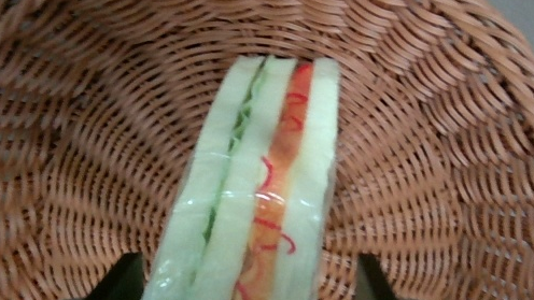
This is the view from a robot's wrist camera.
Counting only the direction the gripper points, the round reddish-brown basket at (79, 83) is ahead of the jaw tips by 5.4 centimeters.
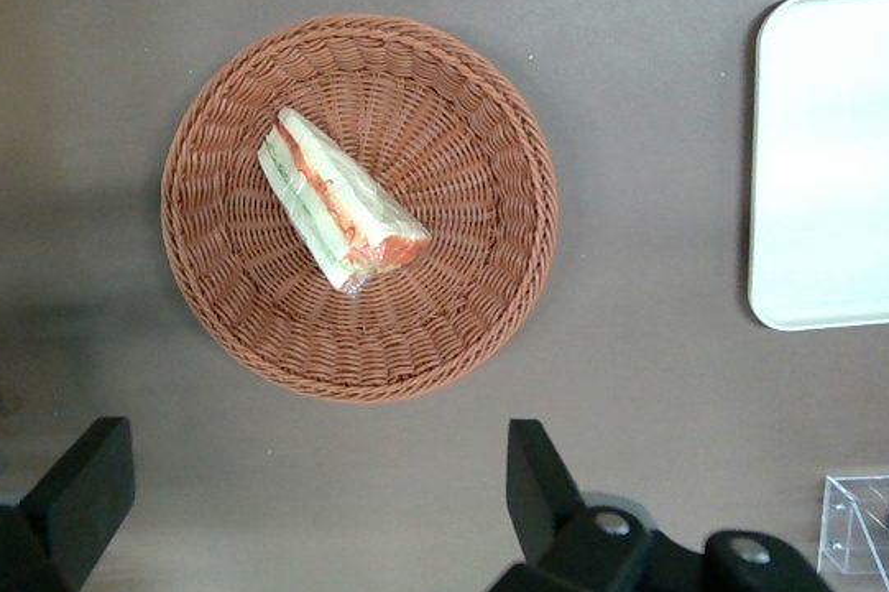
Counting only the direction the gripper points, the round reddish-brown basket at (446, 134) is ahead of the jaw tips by 34.5 centimeters.
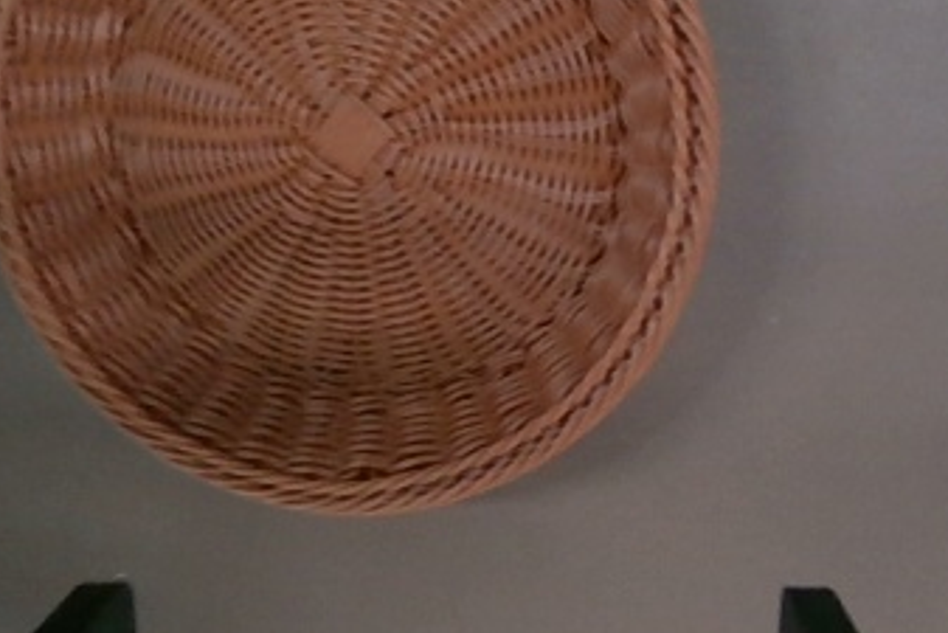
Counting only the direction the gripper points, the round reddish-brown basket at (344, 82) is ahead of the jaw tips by 29.7 centimeters.
